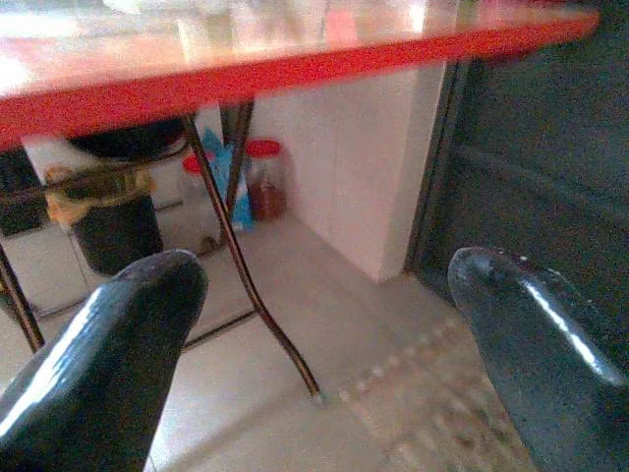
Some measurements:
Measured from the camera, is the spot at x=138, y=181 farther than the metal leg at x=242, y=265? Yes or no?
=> yes
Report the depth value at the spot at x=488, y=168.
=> It's 85.2 centimeters away.
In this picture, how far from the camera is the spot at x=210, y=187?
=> It's roughly 74.3 centimeters from the lens.
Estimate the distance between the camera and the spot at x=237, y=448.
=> It's 76.0 centimeters away.
